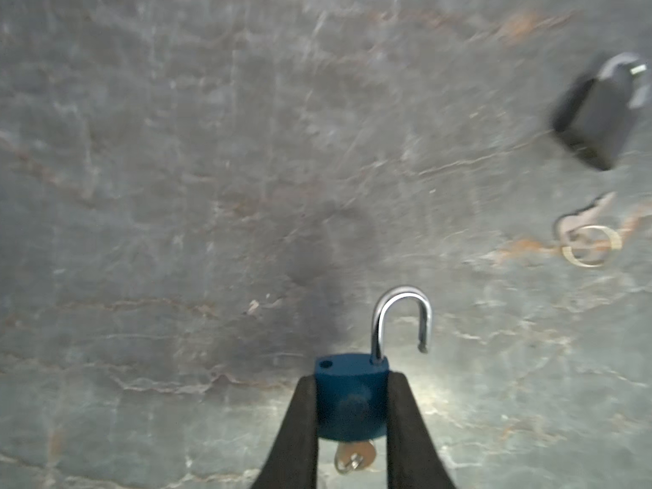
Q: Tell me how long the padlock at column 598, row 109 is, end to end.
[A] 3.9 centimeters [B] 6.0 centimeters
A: [B] 6.0 centimeters
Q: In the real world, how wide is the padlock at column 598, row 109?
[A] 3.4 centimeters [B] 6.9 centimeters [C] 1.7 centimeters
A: [A] 3.4 centimeters
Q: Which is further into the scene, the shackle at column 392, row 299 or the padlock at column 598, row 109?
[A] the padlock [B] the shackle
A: [A] the padlock
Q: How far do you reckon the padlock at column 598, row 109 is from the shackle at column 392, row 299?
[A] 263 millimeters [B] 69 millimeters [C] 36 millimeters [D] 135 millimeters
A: [D] 135 millimeters
